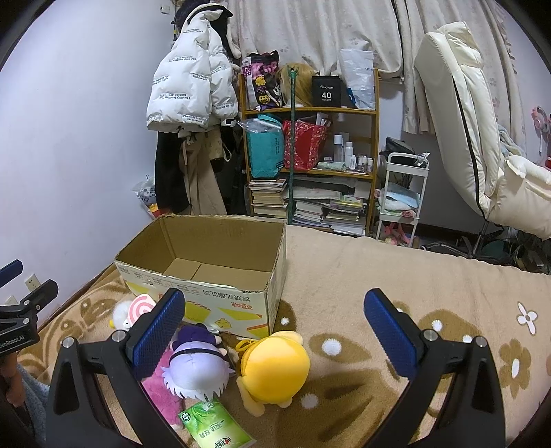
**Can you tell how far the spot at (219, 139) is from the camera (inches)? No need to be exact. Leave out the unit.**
43

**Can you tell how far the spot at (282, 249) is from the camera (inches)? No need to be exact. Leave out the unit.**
12

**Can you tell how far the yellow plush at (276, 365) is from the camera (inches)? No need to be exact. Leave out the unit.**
8

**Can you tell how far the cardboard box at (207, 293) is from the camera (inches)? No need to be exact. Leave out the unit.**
9

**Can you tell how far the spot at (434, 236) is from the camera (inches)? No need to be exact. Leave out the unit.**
46

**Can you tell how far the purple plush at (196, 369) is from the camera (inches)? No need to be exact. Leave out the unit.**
7

